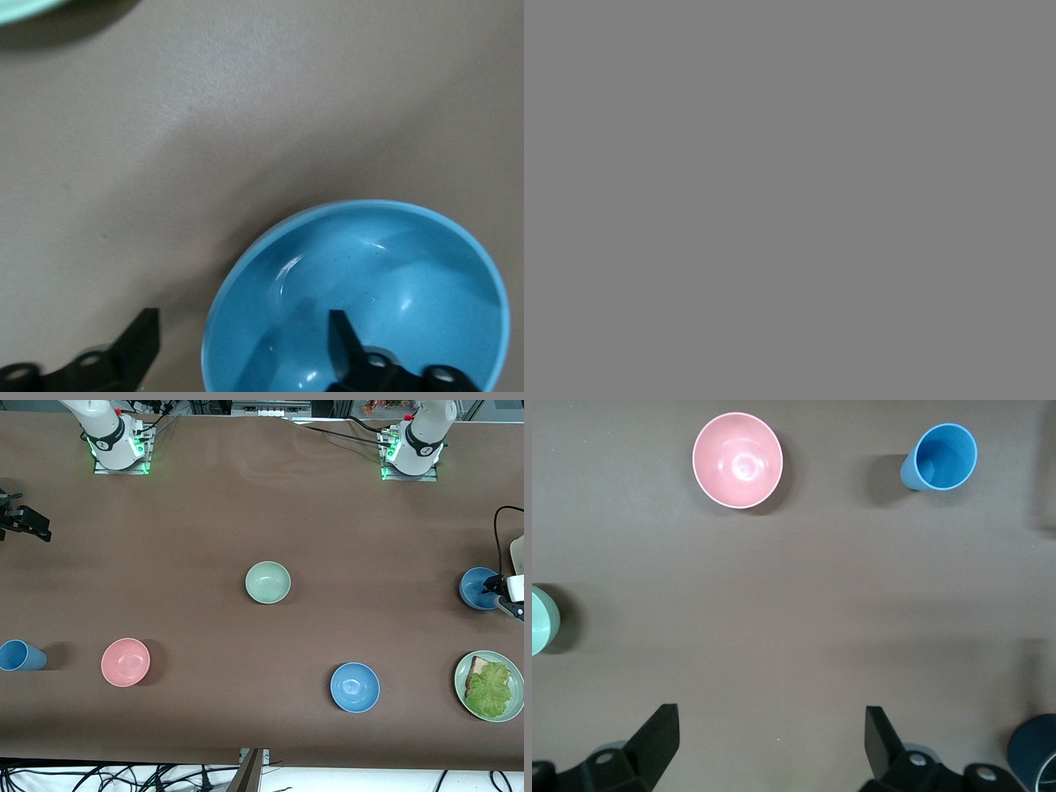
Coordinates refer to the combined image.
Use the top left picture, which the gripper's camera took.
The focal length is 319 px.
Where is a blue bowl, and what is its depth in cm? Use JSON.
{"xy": [393, 286], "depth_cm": 17.3}
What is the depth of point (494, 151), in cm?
17.1
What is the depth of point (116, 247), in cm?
16.5
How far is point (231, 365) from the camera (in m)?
0.149
